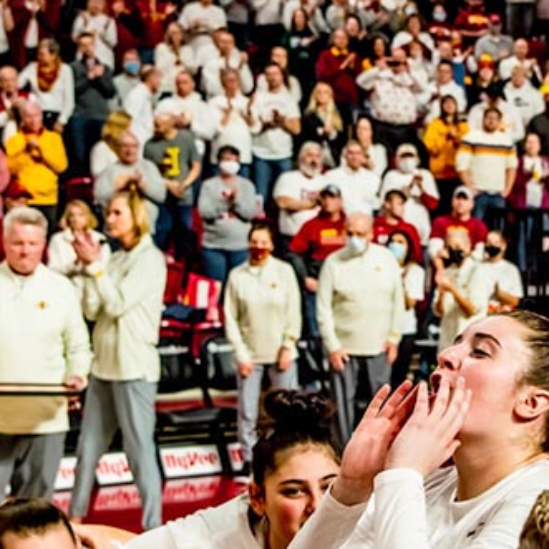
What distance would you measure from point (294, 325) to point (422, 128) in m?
5.90

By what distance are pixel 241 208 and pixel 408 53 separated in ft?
14.0

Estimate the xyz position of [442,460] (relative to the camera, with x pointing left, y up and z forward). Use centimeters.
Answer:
(-28, -31, 239)

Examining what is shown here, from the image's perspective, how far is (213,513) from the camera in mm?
3776

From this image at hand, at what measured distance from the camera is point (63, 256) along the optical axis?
893cm

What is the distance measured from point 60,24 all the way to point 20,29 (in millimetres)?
1392

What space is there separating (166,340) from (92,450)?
8.25ft

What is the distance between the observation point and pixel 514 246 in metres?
13.9

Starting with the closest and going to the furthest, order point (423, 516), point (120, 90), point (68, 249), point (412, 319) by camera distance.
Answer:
point (423, 516)
point (68, 249)
point (412, 319)
point (120, 90)

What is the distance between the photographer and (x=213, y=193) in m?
11.7

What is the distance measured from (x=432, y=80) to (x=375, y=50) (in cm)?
68

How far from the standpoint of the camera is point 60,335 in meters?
7.35

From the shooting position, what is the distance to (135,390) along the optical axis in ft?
26.2

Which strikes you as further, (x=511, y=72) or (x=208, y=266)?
(x=511, y=72)

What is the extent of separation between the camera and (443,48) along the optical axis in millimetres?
15991

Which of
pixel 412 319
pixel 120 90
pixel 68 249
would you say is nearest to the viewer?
pixel 68 249

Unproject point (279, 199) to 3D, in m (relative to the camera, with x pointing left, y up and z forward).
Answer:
(-0.04, 0.61, 11.99)

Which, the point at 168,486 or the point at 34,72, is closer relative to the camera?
the point at 168,486

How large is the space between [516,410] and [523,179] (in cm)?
1146

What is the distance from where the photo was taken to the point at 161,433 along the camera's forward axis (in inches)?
393

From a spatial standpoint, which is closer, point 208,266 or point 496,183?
point 208,266

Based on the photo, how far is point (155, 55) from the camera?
13.8m

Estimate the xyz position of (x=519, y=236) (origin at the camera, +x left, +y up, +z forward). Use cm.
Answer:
(-231, 36, 1380)
